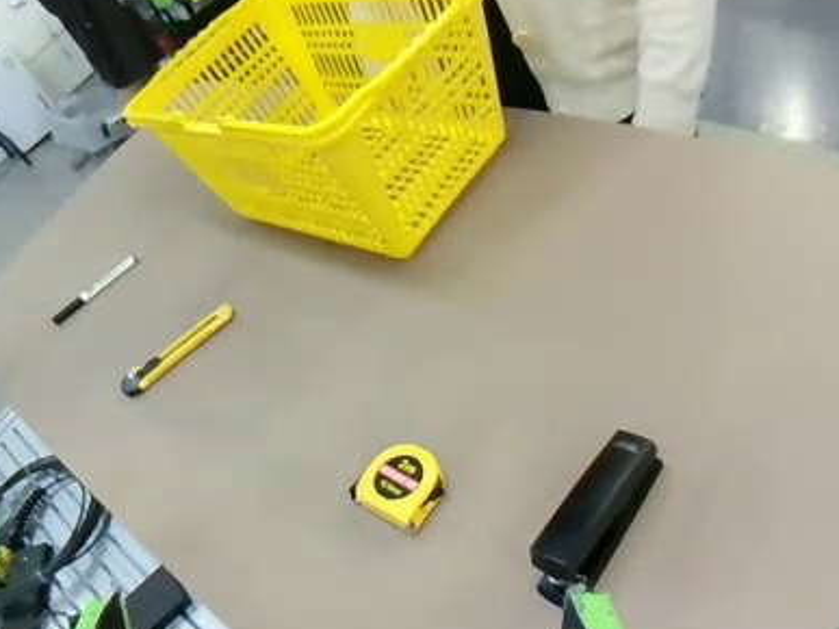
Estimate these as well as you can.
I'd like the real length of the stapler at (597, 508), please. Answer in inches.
Around 4.7 inches
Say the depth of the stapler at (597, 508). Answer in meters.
Around 0.462 meters
